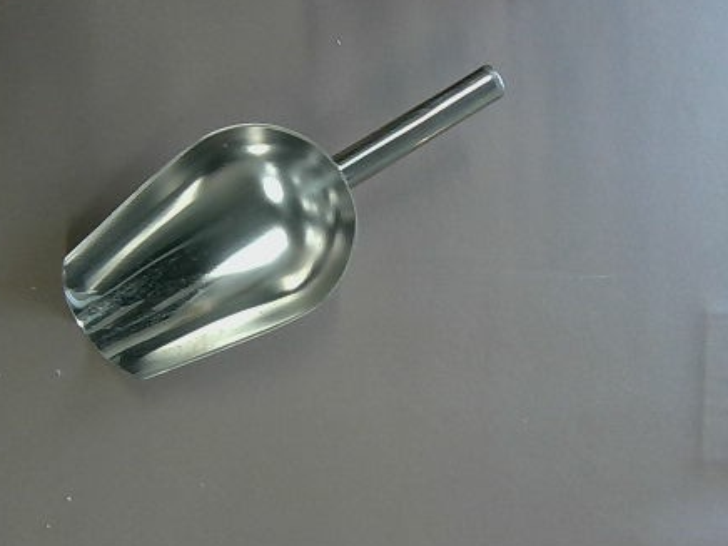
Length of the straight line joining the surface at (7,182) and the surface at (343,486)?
9.3 in
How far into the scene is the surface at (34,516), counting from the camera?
15.0 in
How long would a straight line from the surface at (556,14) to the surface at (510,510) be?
11.6 in
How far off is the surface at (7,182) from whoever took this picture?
14.8 in
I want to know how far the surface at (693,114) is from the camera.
19.3 in
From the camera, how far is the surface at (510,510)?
17.9 in
